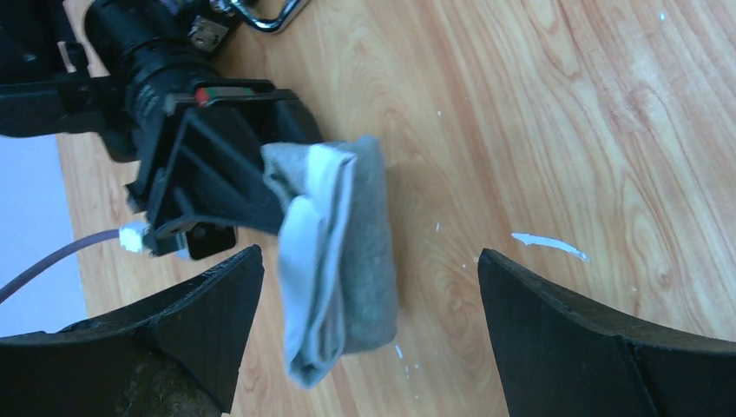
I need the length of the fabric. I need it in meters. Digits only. 0.087
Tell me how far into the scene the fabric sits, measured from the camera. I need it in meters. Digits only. 0.137
